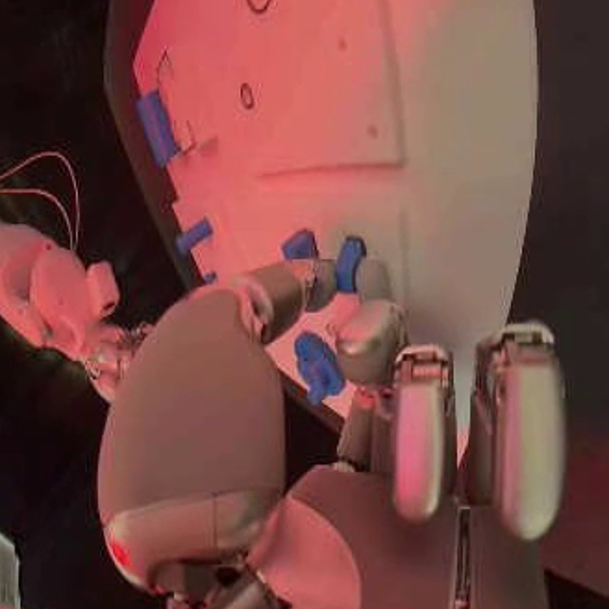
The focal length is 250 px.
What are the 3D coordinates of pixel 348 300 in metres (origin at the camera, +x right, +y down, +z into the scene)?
(0.029, -0.002, 0.162)

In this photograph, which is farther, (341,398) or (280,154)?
(341,398)

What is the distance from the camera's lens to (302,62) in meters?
0.095

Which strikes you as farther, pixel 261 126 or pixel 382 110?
pixel 261 126

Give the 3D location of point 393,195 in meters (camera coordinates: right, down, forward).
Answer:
(0.039, -0.040, 0.104)

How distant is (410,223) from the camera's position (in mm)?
105

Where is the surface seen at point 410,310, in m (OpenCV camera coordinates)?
(0.057, 0.002, 0.129)

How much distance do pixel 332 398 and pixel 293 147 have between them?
21.2 cm

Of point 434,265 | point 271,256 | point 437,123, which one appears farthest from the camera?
point 271,256

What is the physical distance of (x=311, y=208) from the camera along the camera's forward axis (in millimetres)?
144

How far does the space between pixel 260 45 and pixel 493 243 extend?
13.4cm

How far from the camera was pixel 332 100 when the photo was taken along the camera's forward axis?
0.096 meters

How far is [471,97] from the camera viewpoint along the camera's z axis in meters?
0.063

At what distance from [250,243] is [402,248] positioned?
143mm

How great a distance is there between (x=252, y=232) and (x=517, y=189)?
186 millimetres

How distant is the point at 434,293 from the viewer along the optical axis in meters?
0.113

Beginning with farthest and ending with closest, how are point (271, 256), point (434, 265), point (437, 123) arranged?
point (271, 256), point (434, 265), point (437, 123)

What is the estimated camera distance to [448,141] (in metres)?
0.077

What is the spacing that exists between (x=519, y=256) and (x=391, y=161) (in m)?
0.060

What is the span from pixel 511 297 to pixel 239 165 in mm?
181

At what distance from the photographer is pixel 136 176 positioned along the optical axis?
1.858 ft

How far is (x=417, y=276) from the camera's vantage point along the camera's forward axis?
116mm

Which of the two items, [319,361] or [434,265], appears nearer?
[434,265]
